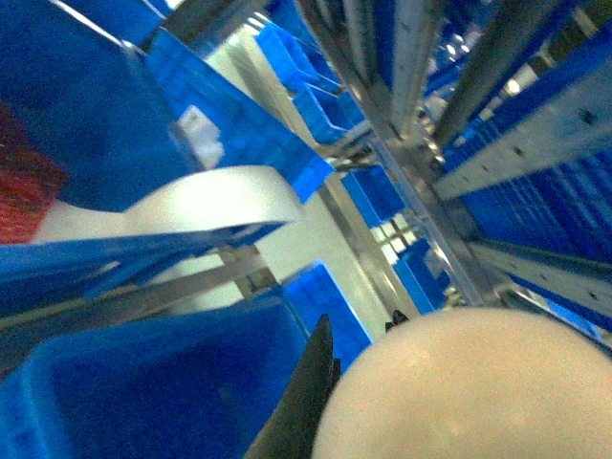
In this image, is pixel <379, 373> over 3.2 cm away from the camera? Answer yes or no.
yes
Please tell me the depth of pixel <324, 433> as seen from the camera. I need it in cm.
Estimated at 7.4 cm.
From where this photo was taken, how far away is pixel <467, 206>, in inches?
About 29.2 in from the camera.
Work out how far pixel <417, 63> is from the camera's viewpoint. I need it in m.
I'd say 0.499 m.
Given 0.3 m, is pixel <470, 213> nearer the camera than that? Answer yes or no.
no
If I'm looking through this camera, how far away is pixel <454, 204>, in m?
About 0.752 m from the camera.
